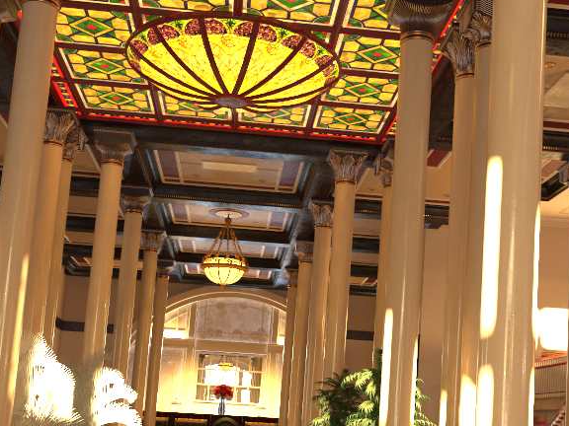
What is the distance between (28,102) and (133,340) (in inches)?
856

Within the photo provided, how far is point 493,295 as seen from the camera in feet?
17.2

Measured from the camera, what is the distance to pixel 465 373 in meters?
8.55

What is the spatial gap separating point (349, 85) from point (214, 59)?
2.41m

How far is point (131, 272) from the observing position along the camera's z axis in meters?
17.6

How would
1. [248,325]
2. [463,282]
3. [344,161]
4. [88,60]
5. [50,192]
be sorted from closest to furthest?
[463,282] < [88,60] < [50,192] < [344,161] < [248,325]

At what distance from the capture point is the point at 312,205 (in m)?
18.1

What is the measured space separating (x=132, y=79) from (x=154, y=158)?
390 cm

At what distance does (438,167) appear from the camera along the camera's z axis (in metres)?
16.3

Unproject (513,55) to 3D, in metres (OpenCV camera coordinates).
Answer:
(1.45, -1.00, 5.57)

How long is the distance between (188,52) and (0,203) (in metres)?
3.63

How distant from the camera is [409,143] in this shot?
9.00 meters

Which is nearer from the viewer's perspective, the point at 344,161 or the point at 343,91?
the point at 343,91

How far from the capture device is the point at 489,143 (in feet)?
18.2

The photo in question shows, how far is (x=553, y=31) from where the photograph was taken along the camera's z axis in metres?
10.3

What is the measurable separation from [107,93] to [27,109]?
507 centimetres

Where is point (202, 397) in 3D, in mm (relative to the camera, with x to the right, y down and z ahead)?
(-2762, 6459, 29583)

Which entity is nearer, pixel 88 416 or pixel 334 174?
pixel 88 416

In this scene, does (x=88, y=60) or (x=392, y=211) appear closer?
(x=392, y=211)

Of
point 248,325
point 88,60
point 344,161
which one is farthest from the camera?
point 248,325

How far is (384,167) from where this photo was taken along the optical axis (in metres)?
14.7

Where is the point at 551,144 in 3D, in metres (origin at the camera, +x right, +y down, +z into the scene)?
(4.39, -1.12, 14.15)

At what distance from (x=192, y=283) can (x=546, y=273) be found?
46.0ft
